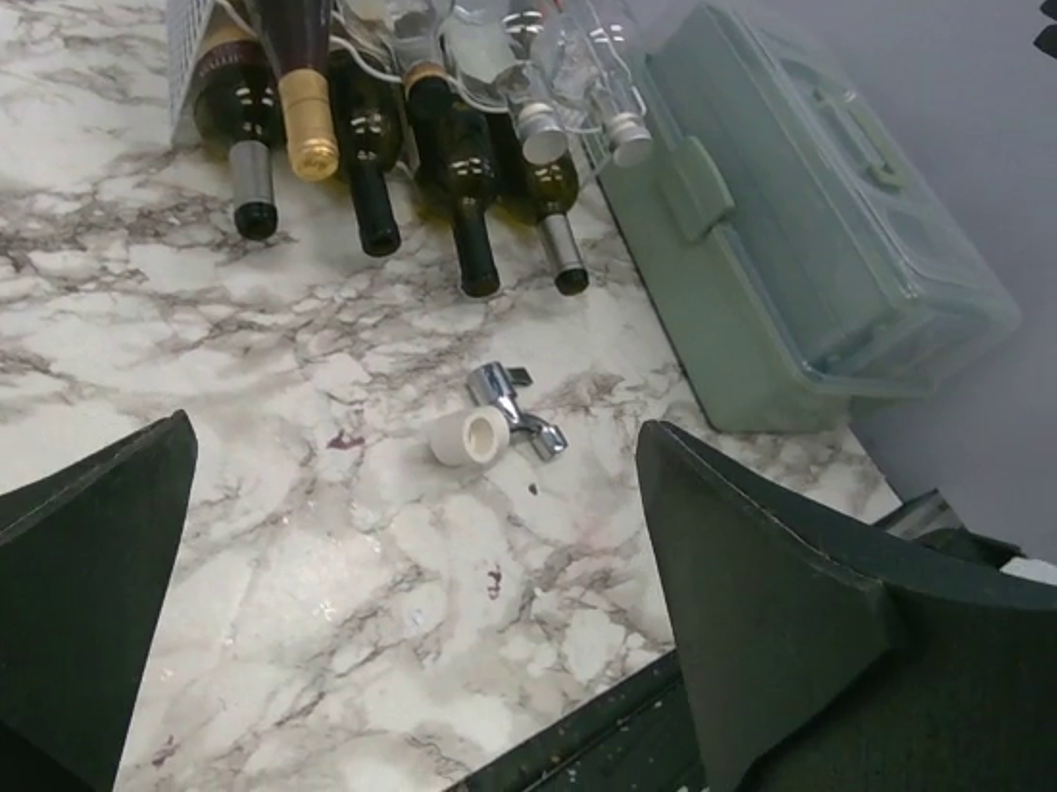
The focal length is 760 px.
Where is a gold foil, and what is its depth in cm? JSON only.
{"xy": [302, 89], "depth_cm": 44.9}
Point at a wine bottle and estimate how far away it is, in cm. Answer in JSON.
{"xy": [539, 195], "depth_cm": 66.8}
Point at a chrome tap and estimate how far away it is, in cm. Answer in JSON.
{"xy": [491, 383], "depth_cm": 55.6}
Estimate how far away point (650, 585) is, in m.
0.56
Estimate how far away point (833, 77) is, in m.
0.76
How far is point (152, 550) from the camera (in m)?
0.13
